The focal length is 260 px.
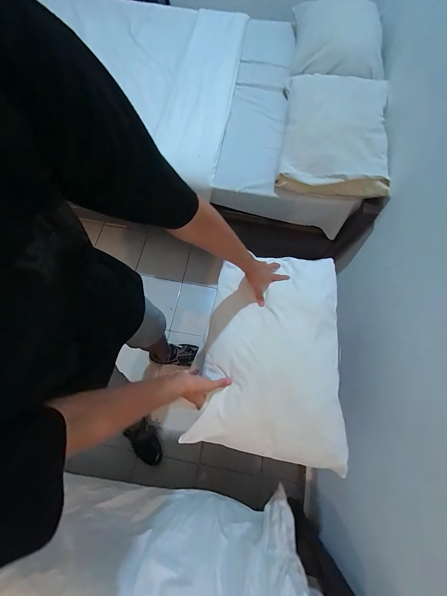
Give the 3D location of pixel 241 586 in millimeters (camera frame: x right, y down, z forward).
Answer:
(46, 697, 678)

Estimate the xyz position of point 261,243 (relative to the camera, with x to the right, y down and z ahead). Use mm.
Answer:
(206, -295, 1334)

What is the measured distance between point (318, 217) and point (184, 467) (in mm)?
1360

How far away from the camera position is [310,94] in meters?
0.995

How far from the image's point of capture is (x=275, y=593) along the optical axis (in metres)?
0.703

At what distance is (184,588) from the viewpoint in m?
0.674

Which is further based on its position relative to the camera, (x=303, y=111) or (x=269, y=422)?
(x=303, y=111)

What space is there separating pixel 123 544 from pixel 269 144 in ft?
4.701

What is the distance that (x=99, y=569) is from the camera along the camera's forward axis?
2.308 ft

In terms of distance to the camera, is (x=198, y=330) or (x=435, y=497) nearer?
(x=435, y=497)

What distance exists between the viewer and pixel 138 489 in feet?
3.149

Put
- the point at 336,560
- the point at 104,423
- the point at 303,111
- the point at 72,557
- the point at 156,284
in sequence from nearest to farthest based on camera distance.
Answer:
the point at 104,423
the point at 72,557
the point at 336,560
the point at 303,111
the point at 156,284

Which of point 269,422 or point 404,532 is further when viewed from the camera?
point 404,532

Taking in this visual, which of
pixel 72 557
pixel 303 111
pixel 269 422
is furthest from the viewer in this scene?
pixel 303 111

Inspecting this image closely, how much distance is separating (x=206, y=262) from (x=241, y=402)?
4.021ft

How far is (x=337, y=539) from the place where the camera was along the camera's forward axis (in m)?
0.865

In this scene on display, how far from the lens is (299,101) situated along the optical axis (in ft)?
3.406

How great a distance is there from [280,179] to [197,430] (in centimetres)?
86.5

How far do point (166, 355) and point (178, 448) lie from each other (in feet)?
1.576

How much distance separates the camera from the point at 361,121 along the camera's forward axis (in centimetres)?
89.8

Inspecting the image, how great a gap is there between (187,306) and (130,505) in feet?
2.941

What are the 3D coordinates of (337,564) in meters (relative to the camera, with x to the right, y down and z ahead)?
(0.351, 0.807, 0.836)

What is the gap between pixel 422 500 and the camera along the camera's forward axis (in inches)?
29.45
